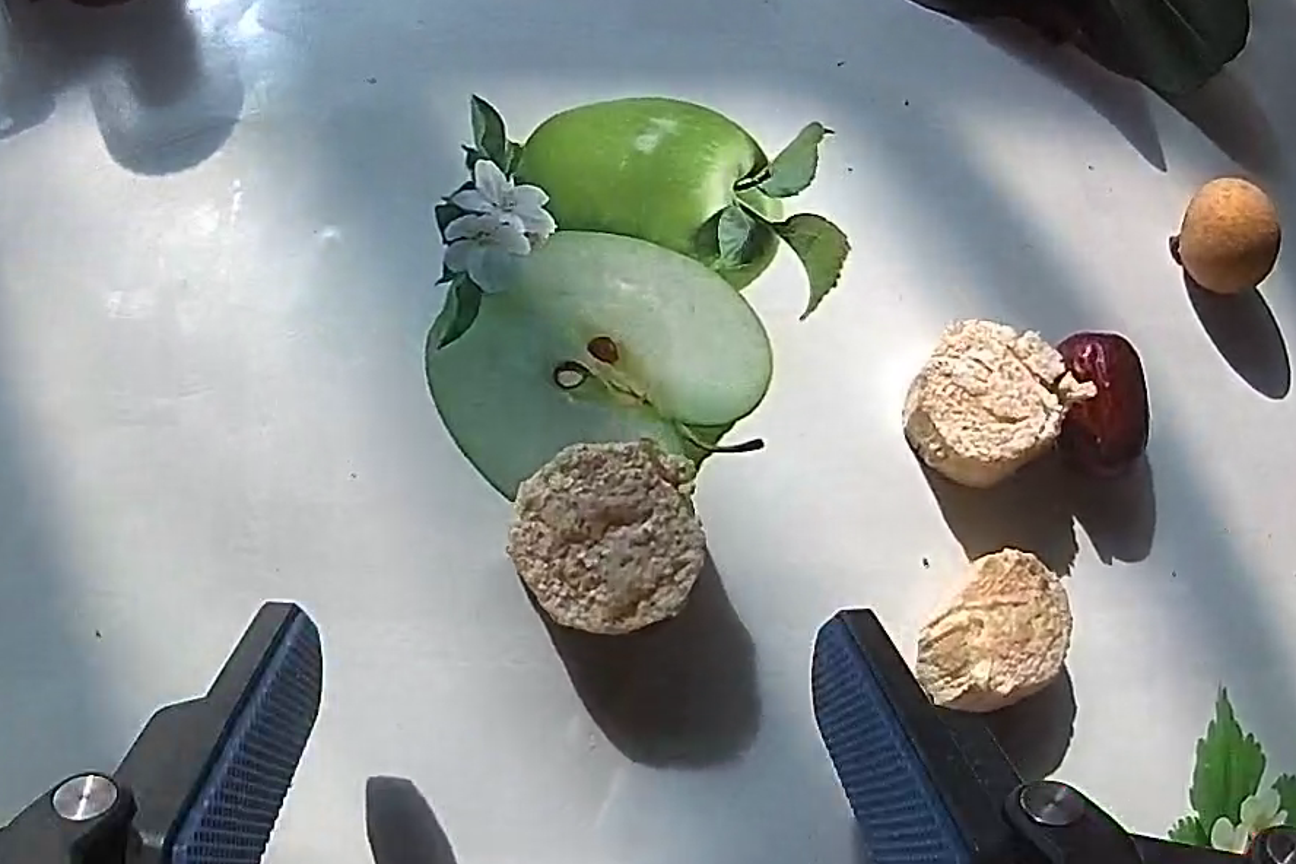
<question>Planning a pinch grasp on the beige chunk at (x=603, y=531): how wide is it? A rough figure will do. Don't use digits.</question>
<answer>One inch.</answer>
<question>distance from camera to the beige chunk at (x=603, y=531)? A rough figure will do. Don't use digits.</question>
<answer>Five inches.</answer>
<question>dist the beige chunk at (x=603, y=531) to the red date at (x=1105, y=425)? A rough figure will do. Don't use digits.</question>
<answer>Four inches.</answer>
